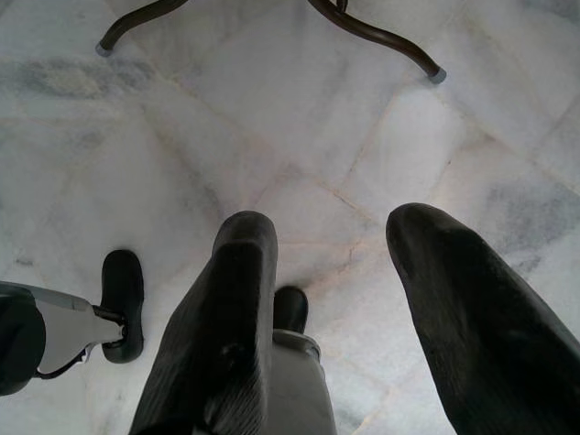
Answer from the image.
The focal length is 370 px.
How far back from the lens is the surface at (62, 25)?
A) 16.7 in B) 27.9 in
B
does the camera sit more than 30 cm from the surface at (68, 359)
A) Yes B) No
A
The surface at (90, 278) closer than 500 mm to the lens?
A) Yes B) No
B
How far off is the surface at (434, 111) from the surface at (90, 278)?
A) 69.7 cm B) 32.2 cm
A
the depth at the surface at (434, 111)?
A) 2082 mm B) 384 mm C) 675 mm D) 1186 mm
C
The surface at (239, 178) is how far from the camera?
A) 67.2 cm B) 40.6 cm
A
